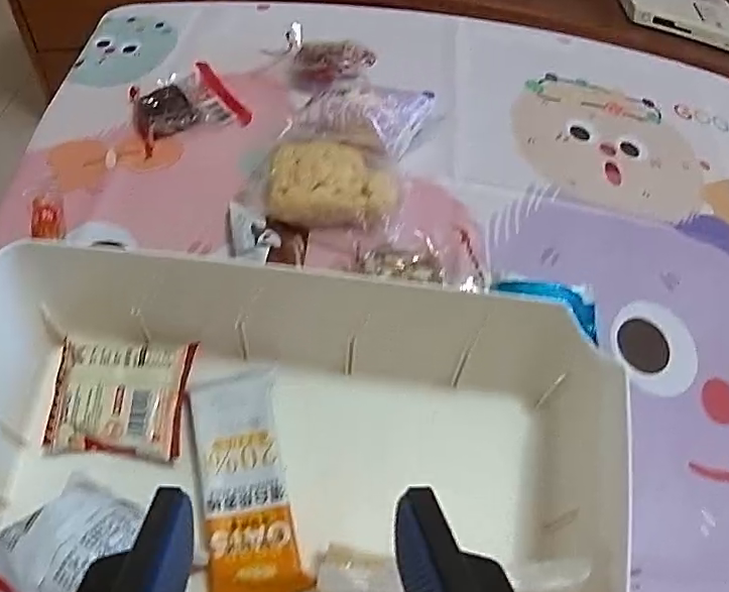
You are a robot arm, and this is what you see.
Please give distance of the spot at pixel (593, 203) from the spot at pixel (296, 334). Answer in cm. Answer: 25.0 cm.
Camera-to-spot at pixel (547, 418) range? Answer in cm. Answer: 33.0 cm.
The spot at pixel (648, 242) or the spot at pixel (97, 320), farther from camera? Answer: The spot at pixel (648, 242).
depth from camera for the spot at pixel (593, 203)
Answer in cm. Answer: 43.1 cm.
The spot at pixel (574, 516) — depth? Answer in cm. Answer: 27.1 cm.
distance from camera to the spot at pixel (296, 334)? Answer in cm. Answer: 31.8 cm.
How far from the camera would you say the spot at pixel (437, 316) is? Answer in cm. Answer: 29.2 cm.
need distance the spot at pixel (574, 516) to the spot at pixel (648, 242)
Answer in cm. Answer: 23.0 cm.
